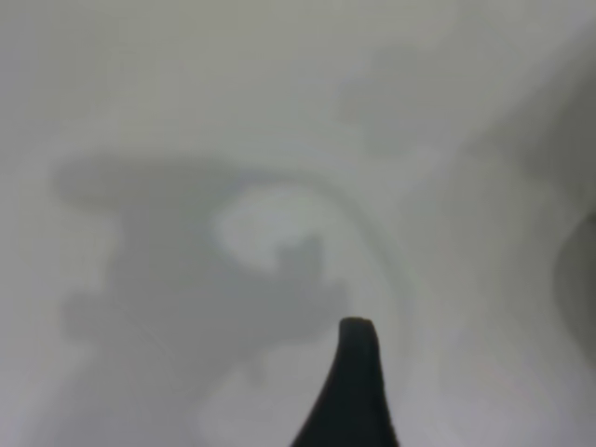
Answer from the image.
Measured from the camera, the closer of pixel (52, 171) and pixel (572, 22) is pixel (52, 171).
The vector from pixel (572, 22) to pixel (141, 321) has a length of 322 mm.
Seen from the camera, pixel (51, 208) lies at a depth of 314 mm.
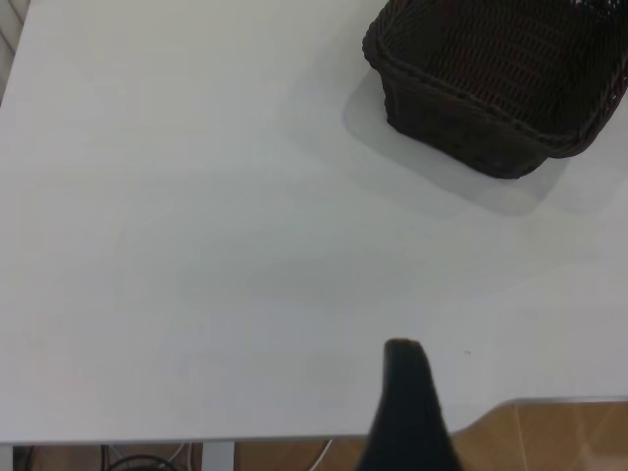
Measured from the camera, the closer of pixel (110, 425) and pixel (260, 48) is pixel (110, 425).
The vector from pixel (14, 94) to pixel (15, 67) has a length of 36 mm.
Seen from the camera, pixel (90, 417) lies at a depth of 442 mm.
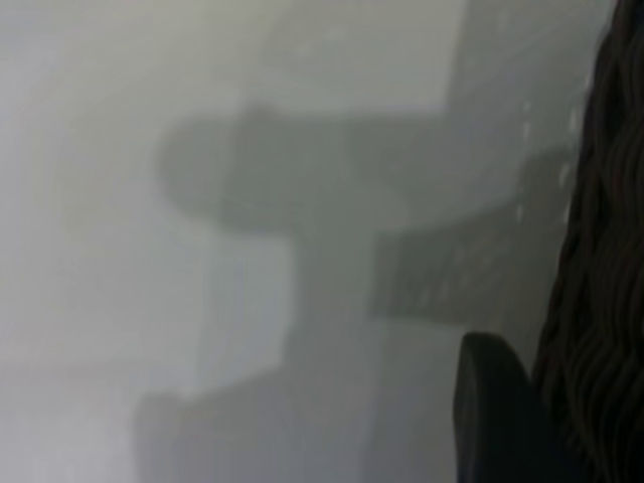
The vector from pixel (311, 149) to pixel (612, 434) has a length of 103 mm.
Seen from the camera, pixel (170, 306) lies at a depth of 174 mm.
